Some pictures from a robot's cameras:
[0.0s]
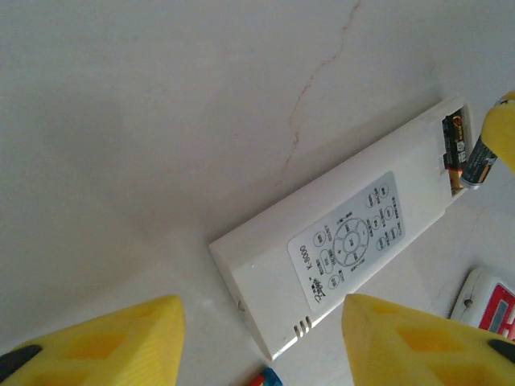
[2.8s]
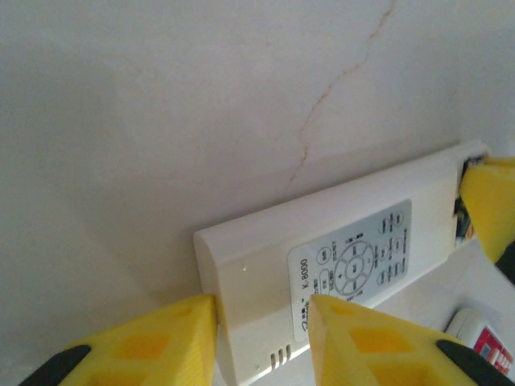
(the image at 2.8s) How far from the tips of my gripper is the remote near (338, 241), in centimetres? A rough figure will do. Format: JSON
{"estimate_cm": 3}
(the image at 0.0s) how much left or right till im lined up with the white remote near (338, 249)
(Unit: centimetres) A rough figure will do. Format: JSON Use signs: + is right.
{"right_cm": 3}
